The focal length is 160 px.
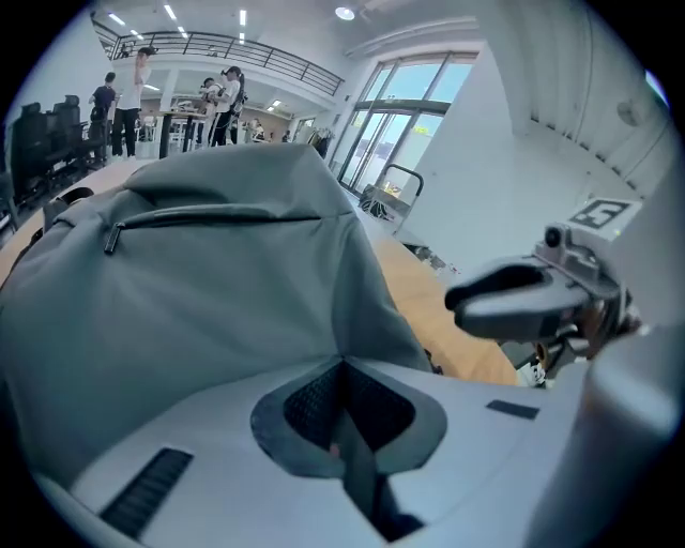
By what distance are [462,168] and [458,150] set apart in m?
0.353

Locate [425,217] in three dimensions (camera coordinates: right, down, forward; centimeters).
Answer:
(142.6, -98.5, 245.1)

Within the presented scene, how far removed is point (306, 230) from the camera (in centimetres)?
13.3

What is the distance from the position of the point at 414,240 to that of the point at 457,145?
5.951ft

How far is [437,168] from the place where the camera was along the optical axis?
217.7cm

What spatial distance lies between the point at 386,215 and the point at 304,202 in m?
2.872

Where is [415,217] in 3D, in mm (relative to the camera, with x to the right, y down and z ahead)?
(1311, -1022, 2582)

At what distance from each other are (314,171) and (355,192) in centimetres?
455.5

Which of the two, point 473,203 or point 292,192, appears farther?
point 473,203

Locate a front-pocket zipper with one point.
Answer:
(203, 217)

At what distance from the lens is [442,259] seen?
2.271m

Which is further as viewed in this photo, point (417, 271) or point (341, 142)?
point (341, 142)

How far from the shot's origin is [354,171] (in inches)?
160.79

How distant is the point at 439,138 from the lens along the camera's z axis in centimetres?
202.3

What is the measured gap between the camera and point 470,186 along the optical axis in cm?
182.0

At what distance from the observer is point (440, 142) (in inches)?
79.99

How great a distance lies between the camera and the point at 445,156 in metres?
2.021

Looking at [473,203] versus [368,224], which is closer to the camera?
[368,224]
